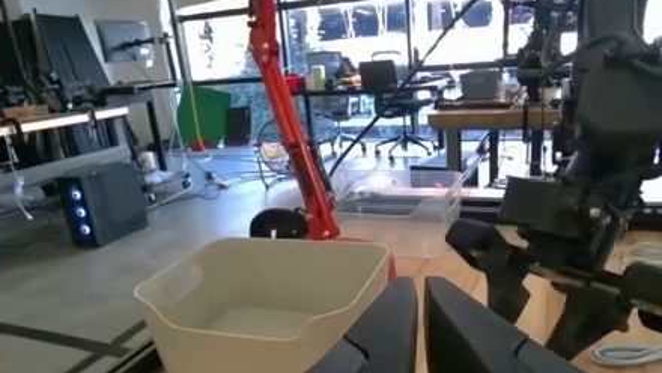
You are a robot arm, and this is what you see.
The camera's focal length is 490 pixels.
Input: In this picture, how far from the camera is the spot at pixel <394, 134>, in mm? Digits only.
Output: 4728
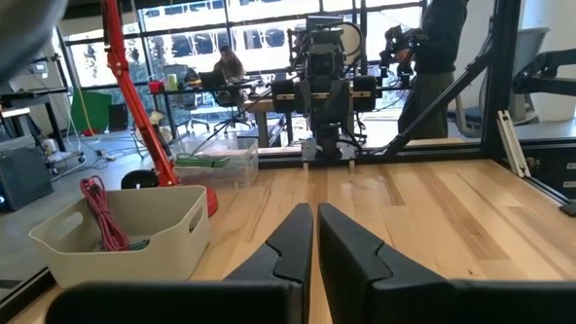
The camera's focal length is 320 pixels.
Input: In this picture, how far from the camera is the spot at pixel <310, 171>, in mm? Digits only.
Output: 728
